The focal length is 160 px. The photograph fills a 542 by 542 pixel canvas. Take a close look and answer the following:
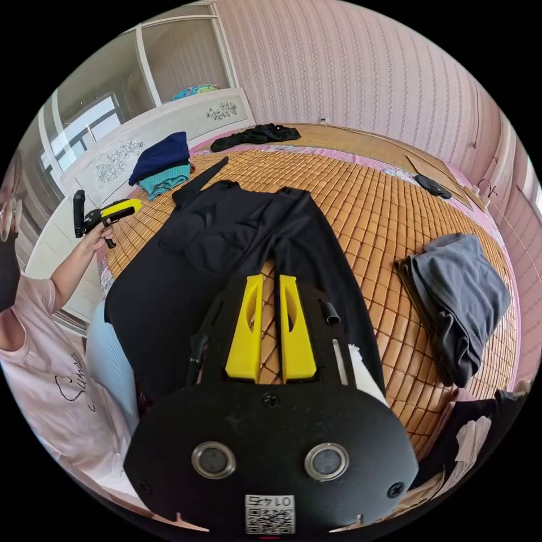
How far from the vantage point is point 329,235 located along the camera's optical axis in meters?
0.265

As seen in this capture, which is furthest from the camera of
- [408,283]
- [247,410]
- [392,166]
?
[392,166]

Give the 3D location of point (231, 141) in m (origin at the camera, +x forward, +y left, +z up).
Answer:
(0.733, 0.234, 0.801)

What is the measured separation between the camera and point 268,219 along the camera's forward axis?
299 millimetres

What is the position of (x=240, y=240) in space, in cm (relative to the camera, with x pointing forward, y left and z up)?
(27.2, 5.2, 6.3)

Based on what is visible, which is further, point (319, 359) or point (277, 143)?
point (277, 143)

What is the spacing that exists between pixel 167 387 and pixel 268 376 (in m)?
0.154

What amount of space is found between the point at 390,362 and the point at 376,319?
6.1cm

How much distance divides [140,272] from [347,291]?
0.413m

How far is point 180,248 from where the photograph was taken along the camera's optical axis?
0.950 ft

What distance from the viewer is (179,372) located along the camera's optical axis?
178 millimetres

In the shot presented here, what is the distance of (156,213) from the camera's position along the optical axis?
44.0 centimetres

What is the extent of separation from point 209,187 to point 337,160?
0.464m

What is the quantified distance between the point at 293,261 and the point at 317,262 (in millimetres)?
36

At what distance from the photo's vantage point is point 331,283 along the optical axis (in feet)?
0.711

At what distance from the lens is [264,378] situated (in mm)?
171

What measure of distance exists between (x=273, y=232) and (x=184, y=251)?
17.4 cm

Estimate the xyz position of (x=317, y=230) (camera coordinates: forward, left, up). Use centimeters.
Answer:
(27.6, -8.6, 8.4)

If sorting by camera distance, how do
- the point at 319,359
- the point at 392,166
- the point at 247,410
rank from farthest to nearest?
the point at 392,166
the point at 319,359
the point at 247,410

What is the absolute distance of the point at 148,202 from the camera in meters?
0.528

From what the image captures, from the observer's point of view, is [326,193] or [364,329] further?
[326,193]

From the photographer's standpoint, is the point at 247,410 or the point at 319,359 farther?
the point at 319,359

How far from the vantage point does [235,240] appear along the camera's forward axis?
0.275 metres
